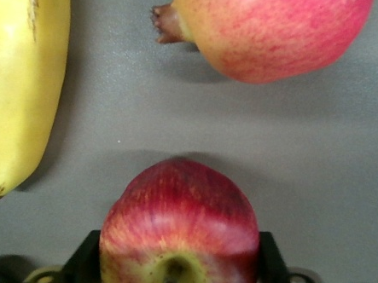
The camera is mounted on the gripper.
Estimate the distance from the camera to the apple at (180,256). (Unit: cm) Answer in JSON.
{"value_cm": 12.8}
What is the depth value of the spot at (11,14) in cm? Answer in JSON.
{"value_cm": 13.9}
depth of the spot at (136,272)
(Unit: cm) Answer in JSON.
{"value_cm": 12.9}
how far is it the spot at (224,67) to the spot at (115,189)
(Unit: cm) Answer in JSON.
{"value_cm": 10.4}
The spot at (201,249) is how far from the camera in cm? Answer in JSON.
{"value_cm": 12.6}
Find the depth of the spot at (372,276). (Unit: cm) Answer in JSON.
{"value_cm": 18.9}
